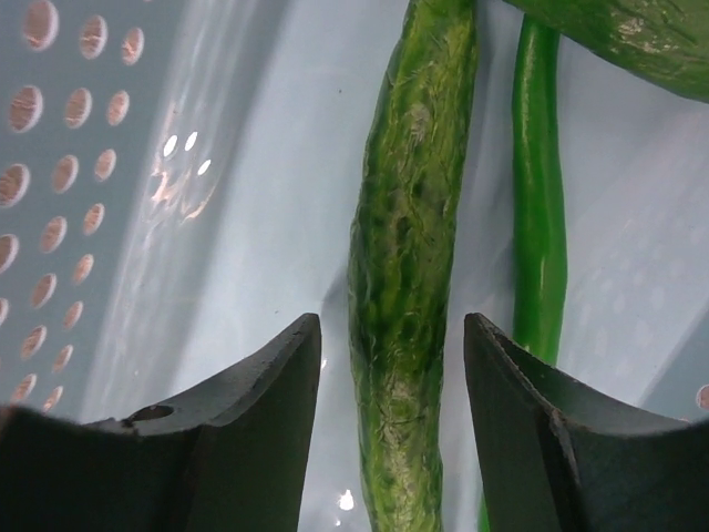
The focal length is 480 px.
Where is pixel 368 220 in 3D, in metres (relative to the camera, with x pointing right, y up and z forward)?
(0.004, 0.012, 0.125)

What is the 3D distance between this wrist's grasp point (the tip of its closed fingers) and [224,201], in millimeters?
64

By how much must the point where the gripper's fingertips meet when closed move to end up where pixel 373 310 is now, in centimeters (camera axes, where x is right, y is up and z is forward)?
(-0.7, 0.5, -2.0)

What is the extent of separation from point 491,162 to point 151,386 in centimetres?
13.8

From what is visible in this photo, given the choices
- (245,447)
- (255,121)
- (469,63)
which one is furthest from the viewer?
(255,121)

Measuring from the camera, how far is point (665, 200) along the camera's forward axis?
0.146m

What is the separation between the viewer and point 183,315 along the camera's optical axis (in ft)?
0.540

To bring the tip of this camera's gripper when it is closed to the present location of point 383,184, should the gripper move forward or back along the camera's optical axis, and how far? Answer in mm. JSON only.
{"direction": "back", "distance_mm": 29}

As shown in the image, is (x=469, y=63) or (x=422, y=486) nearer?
(x=469, y=63)

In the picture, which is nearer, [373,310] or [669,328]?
[373,310]

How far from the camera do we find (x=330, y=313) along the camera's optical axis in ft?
0.532

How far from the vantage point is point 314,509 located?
192mm

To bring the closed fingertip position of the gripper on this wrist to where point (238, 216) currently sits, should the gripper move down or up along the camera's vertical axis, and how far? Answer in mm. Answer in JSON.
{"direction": "up", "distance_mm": 33}

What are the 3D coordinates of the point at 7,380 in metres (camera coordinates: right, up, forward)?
(-0.079, -0.026, 0.116)

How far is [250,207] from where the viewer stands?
152 mm

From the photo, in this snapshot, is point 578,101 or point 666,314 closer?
point 578,101

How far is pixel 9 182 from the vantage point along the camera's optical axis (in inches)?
3.64

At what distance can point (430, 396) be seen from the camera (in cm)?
14.1

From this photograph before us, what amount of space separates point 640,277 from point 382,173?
0.333ft

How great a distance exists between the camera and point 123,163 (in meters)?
0.132

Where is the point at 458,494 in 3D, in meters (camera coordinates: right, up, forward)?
(0.042, -0.093, 0.191)

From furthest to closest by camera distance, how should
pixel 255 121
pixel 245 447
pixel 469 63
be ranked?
pixel 255 121
pixel 469 63
pixel 245 447

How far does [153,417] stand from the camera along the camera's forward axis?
74 millimetres

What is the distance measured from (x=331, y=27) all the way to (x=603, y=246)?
10.9cm

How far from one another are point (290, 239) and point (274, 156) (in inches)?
1.02

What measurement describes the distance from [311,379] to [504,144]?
0.089m

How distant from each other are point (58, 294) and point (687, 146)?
18.4 centimetres
